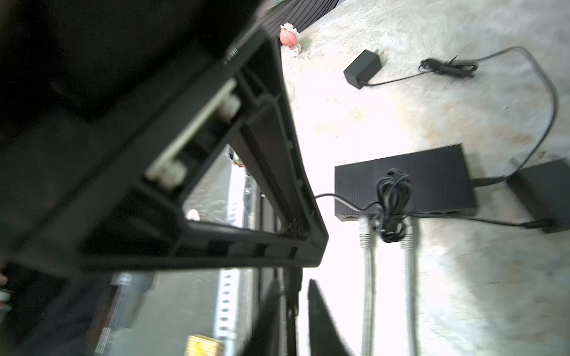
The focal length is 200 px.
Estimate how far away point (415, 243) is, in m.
0.218
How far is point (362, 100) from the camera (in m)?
0.331
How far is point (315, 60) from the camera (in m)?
0.439
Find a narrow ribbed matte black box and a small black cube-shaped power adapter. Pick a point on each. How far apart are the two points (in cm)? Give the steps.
Narrow ribbed matte black box: at (436, 168), depth: about 21.0 cm
Small black cube-shaped power adapter: at (365, 66), depth: about 32.2 cm
Offset across the image: about 16.1 cm
Depth offset = 32.2 - 21.0 = 11.2 cm
Total distance = sqrt(offset across the image^2 + depth offset^2) = sqrt(16.1^2 + 11.2^2) = 19.6 cm
